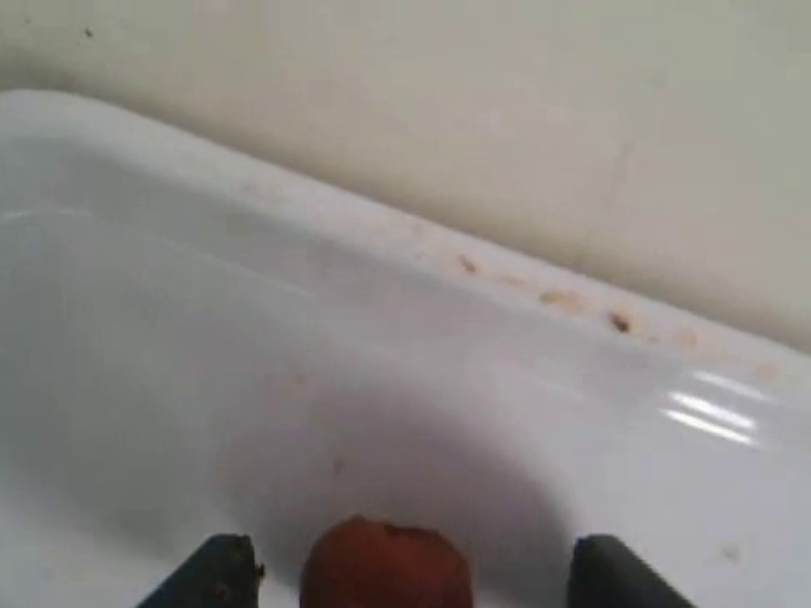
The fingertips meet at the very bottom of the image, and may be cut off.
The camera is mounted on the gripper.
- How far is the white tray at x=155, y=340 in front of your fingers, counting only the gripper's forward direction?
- Approximately 2.2 cm.
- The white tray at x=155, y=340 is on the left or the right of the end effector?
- Confirmed: left.
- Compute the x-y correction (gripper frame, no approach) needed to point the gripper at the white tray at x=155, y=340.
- You'd move 4.1 cm to the left and 3.3 cm up.
